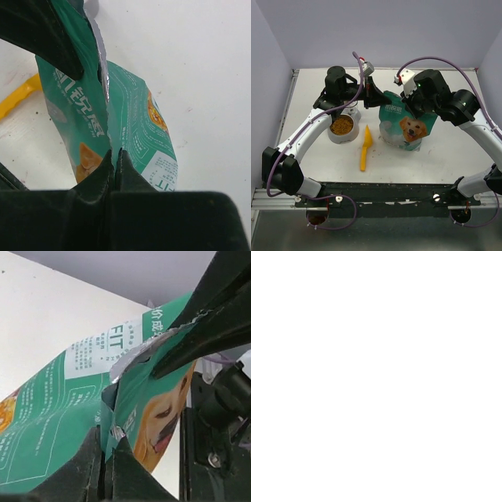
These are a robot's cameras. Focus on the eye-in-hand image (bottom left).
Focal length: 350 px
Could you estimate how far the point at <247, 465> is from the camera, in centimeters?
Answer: About 61 cm
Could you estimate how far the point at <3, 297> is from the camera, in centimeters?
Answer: About 63 cm
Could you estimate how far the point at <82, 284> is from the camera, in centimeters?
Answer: About 74 cm
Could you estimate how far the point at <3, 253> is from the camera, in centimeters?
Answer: About 70 cm
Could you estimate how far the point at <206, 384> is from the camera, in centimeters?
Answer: About 69 cm
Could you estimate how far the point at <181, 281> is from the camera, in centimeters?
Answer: About 77 cm
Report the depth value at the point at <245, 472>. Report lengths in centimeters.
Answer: About 59 cm
